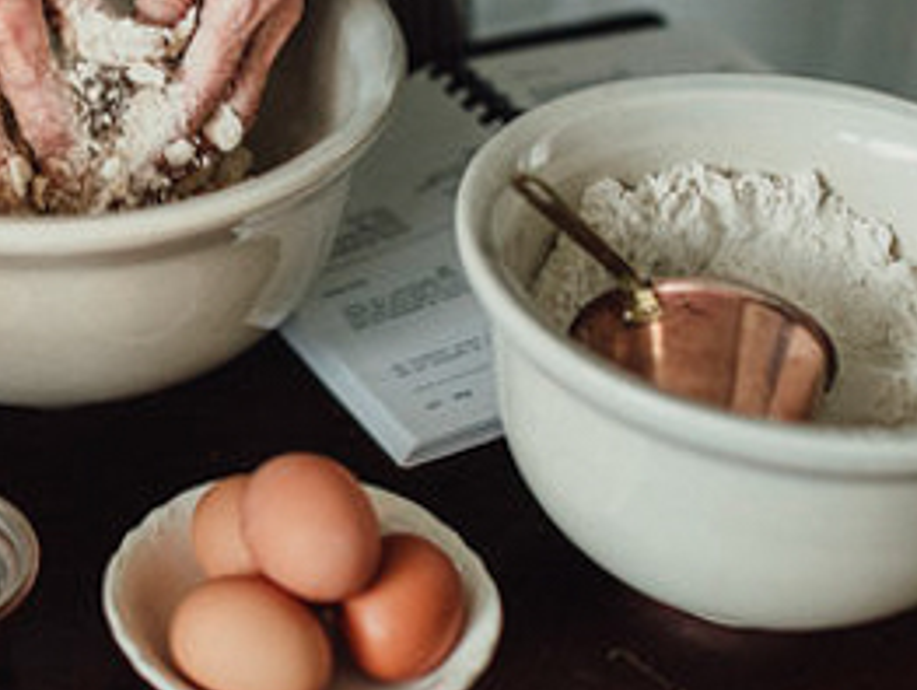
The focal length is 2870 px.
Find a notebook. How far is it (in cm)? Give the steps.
Pixel: (407, 229)
Edge pixels: (341, 404), (600, 19)
Apparent size = sqrt((600 - 341)^2 + (404 - 19)^2) = 464 px
True size: about 20.1 cm
Distance from the camera = focal length * true size / apparent size = 2870 * 20.1 / 464 = 124.3 cm
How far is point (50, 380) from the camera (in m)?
1.092
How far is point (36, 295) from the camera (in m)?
1.056
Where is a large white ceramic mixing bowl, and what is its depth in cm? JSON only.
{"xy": [36, 264], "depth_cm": 104.4}
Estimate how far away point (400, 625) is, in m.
0.976
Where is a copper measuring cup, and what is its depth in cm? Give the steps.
Pixel: (698, 330)
Edge pixels: (516, 187), (820, 397)
Apparent size = sqrt((820 - 516)^2 + (397 - 187)^2) = 369 px
True size: about 13.5 cm
Distance from the camera = focal length * true size / apparent size = 2870 * 13.5 / 369 = 105.0 cm
